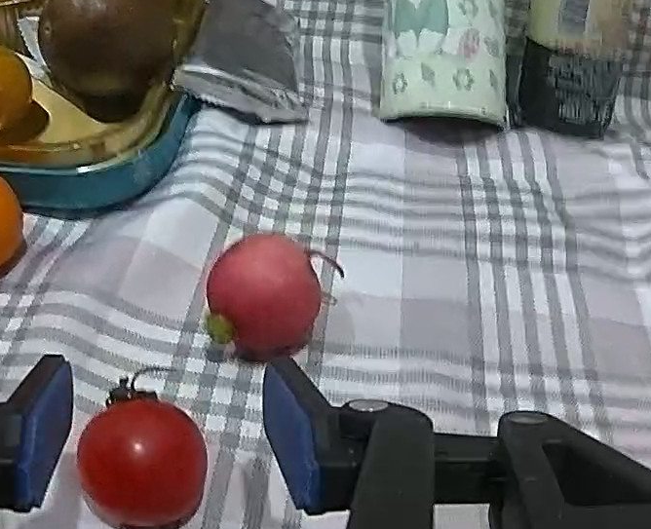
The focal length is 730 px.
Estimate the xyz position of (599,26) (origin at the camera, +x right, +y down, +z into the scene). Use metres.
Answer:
(0.142, -0.113, 0.333)

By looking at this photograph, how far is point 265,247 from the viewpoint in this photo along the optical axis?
0.739ft

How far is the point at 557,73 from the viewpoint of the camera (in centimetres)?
35.1

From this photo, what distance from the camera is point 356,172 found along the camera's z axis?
12.48 inches

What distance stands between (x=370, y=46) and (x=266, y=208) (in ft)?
0.552

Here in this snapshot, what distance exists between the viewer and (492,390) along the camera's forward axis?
234mm

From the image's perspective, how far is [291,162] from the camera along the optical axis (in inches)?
12.28

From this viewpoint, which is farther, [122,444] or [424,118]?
[424,118]

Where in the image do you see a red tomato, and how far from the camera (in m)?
(140,468), 0.172 m

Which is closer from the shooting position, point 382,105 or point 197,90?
point 197,90

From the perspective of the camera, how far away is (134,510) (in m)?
0.173

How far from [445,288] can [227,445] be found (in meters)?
0.103

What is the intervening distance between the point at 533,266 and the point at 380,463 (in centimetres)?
21.2

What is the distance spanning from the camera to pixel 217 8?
1.193 feet

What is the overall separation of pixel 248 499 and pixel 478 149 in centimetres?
21.0

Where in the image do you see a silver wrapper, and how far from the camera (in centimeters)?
(245, 63), 33.8 centimeters

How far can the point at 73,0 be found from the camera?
11.32 inches

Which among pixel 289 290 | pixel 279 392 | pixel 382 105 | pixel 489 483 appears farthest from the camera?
pixel 382 105

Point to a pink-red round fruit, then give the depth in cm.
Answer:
(262,298), 22.0 cm

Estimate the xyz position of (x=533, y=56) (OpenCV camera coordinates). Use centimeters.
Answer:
(11.1, -10.3, 35.5)
